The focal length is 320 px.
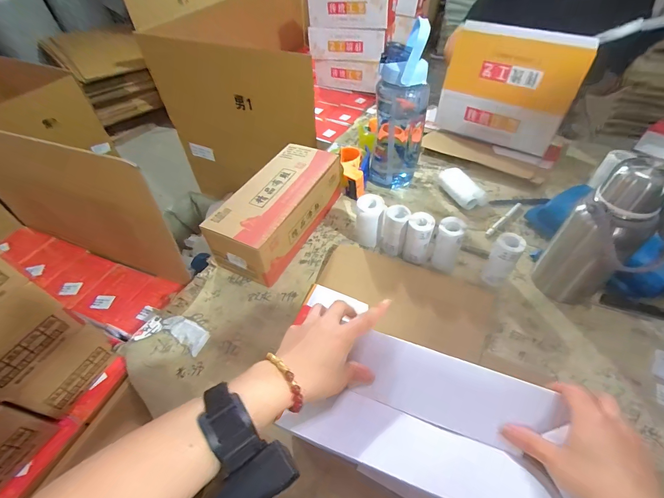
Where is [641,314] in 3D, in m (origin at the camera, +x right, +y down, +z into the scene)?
(0.533, 0.114, 0.553)

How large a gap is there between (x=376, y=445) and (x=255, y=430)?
0.416 feet

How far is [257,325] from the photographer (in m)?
0.555

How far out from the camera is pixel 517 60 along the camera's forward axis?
781mm

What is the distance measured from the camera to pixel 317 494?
42.3 centimetres

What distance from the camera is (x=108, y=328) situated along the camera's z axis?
0.643 meters

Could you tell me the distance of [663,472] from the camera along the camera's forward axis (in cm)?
41.1

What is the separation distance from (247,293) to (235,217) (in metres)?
0.140

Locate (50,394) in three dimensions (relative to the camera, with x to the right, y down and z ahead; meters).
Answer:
(-0.427, 0.220, 0.486)

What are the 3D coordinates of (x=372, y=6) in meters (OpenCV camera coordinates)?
(0.148, -0.880, 1.166)

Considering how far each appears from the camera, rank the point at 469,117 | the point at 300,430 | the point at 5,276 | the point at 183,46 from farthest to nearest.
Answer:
the point at 183,46, the point at 469,117, the point at 5,276, the point at 300,430

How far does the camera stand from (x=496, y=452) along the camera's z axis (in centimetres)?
32.1

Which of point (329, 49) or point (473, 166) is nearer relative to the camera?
point (473, 166)

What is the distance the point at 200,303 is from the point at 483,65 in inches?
34.67

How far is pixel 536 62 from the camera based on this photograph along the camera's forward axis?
764 millimetres

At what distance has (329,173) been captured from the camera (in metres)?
0.668

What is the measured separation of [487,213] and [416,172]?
0.692 ft

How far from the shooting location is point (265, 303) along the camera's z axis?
58.2 cm

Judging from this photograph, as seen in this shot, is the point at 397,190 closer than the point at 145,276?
No

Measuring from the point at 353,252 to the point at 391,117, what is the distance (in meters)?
0.309

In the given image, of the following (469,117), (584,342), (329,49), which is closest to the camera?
(584,342)

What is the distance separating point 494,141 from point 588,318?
54.8 centimetres

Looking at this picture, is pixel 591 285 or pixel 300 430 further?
pixel 591 285
